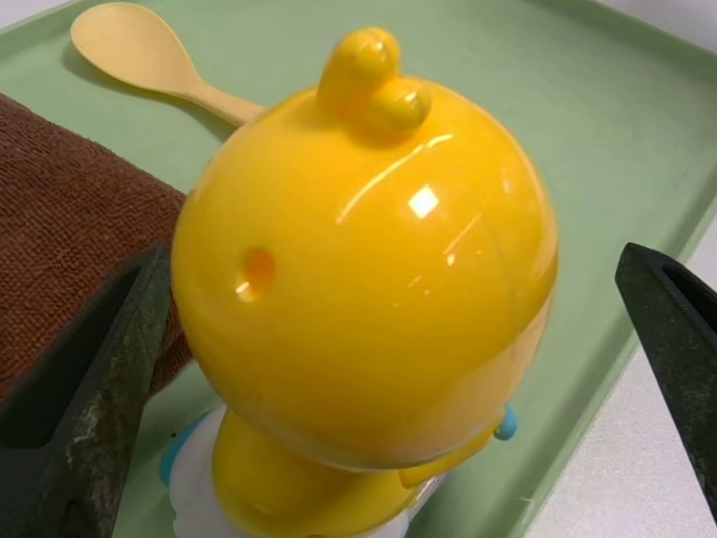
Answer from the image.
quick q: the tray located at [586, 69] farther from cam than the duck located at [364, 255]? yes
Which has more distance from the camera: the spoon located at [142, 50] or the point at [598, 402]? the spoon located at [142, 50]
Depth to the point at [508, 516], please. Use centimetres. approx. 16.0 centimetres
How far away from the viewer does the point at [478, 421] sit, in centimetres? approx. 8.0 centimetres
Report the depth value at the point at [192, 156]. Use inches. approx. 9.1 inches
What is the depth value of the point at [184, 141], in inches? approx. 9.3 inches
